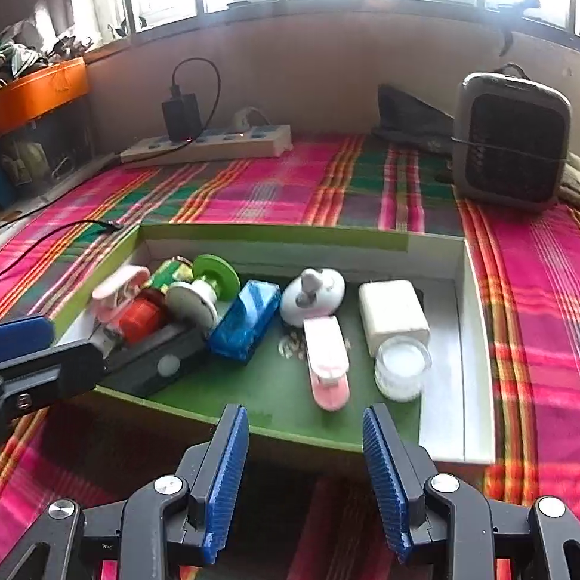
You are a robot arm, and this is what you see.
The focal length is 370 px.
| the blue case located at (243, 327) breadth (millimeters) | 25 |
